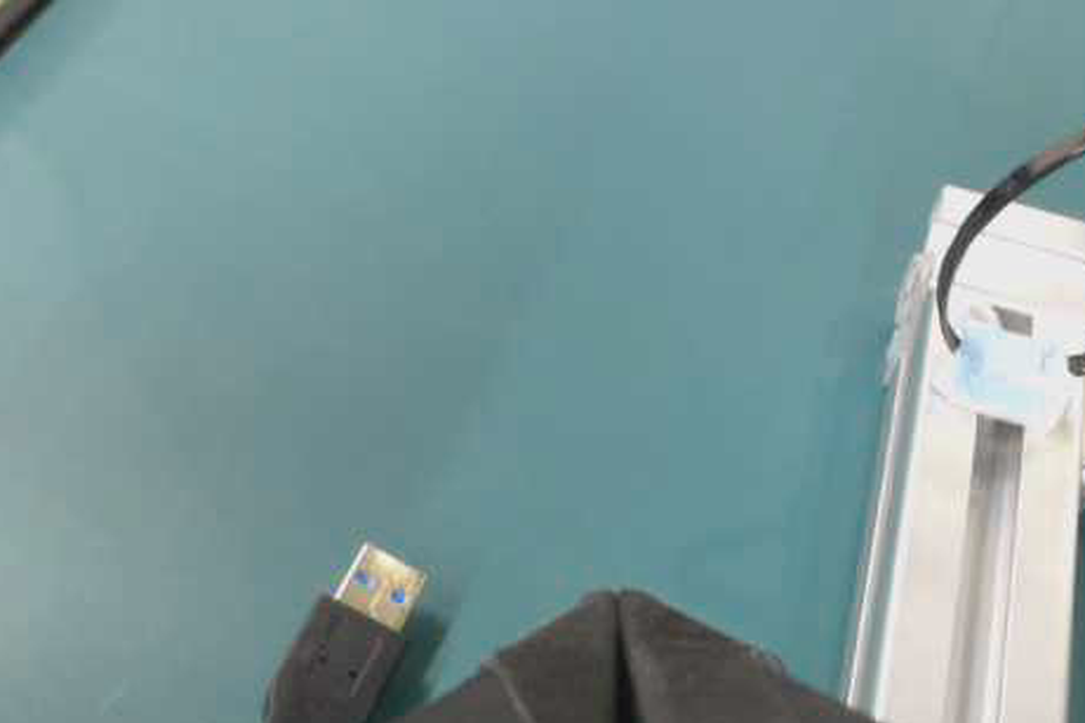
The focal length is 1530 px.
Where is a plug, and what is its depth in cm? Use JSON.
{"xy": [347, 662], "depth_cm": 23.7}
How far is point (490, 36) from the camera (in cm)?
34.7
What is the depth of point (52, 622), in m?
0.24
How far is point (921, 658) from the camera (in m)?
0.23
